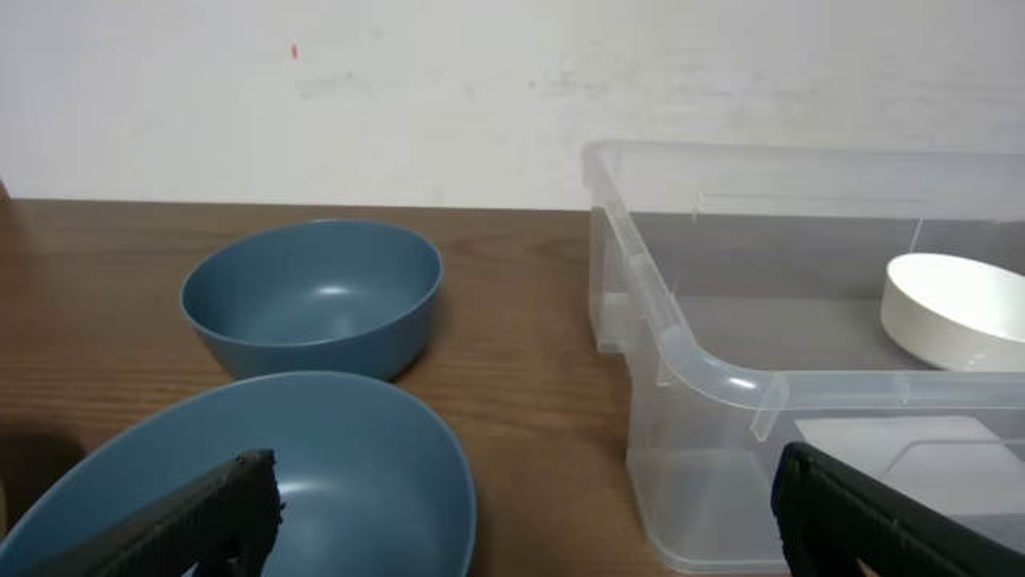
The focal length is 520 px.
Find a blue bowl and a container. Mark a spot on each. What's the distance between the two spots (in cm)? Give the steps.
Blue bowl: at (308, 298), depth ≈ 40.6 cm
Container: at (748, 238), depth ≈ 42.0 cm
Offset in the image plane ≈ 35.4 cm
Depth offset = 42.0 − 40.6 = 1.4 cm
Straight-line distance = √(offset in the image plane² + depth offset²) = √(35.4² + 1.4²) = 35.4 cm
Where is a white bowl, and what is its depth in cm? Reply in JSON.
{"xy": [952, 297], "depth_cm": 39.6}
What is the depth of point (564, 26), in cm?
50.5
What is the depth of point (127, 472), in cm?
21.7
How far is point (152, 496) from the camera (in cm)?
22.3
